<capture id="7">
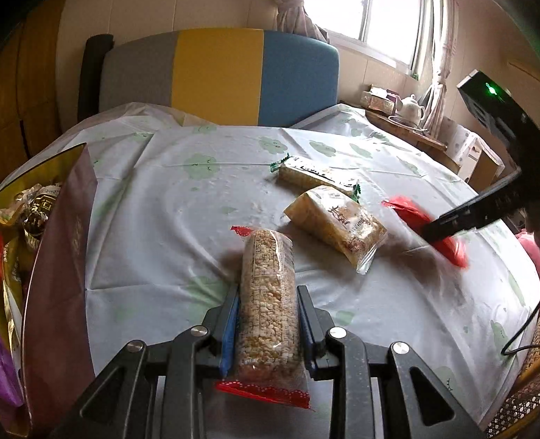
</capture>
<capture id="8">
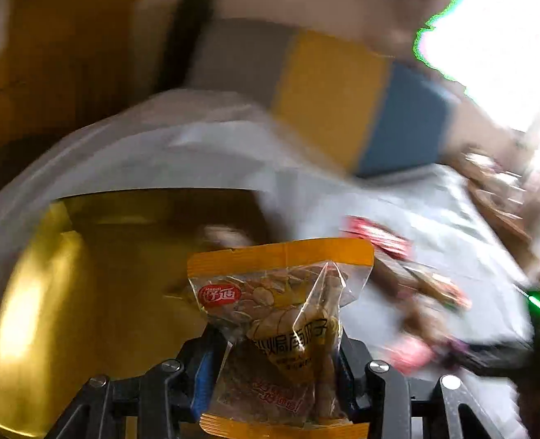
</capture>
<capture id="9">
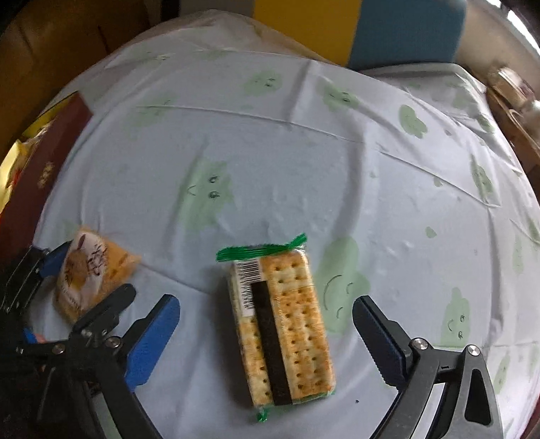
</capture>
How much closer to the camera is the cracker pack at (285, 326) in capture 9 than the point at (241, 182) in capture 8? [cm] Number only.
29.8
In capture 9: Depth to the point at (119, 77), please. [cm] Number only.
27.0
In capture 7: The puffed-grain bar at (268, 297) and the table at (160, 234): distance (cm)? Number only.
10.0
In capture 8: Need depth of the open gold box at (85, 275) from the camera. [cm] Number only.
21.8
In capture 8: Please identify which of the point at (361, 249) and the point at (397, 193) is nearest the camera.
point at (361, 249)
